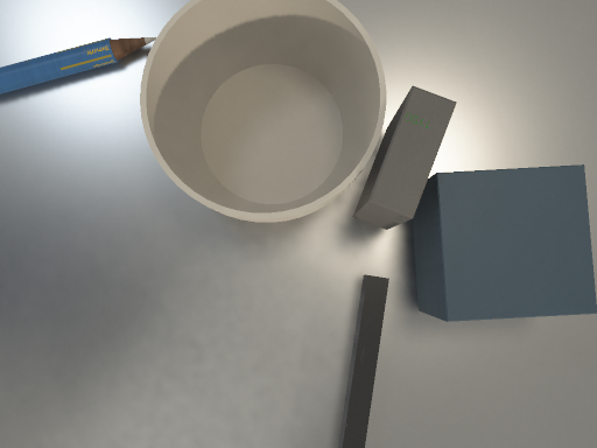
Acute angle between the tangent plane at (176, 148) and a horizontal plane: 82 deg
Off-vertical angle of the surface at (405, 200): 90 deg
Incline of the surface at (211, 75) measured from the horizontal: 71 deg
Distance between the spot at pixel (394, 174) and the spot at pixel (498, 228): 5 centimetres
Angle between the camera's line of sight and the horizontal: 86 deg
